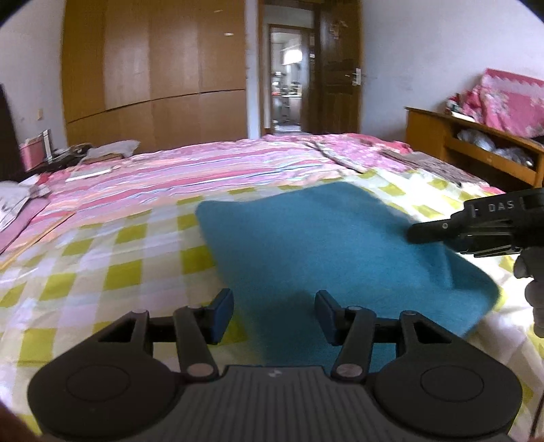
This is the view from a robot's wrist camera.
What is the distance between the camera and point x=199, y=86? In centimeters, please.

The camera is 177.0 cm from point x=199, y=86.

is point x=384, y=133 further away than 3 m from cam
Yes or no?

no

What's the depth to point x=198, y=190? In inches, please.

Point x=198, y=190 sits about 21.1 in away.

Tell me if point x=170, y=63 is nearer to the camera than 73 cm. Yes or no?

no

